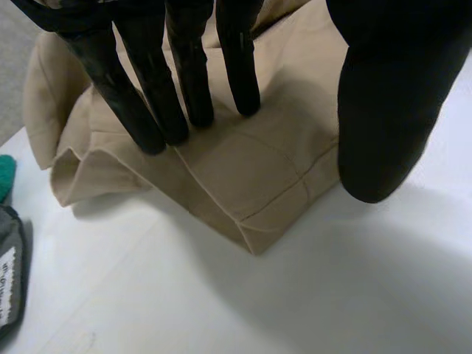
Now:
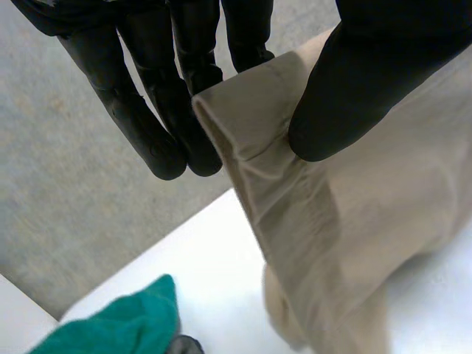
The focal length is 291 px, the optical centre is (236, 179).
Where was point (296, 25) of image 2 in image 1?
out of view
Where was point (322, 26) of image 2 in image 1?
out of view
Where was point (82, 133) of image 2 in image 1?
out of view
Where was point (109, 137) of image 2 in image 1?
out of view
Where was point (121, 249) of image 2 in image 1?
out of view
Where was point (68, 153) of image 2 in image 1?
out of view
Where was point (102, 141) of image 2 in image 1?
out of view
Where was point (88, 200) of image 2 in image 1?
out of view
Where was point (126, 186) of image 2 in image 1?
out of view
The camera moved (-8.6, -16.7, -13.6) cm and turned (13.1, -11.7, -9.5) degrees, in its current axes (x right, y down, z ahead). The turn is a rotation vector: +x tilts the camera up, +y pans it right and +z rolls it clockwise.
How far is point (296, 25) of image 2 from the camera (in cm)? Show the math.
In image 1: out of view, so can't triangulate
Estimated depth ≈ 81.0 cm
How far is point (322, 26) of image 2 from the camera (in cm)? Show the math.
In image 1: out of view, so can't triangulate
Estimated depth ≈ 84.5 cm
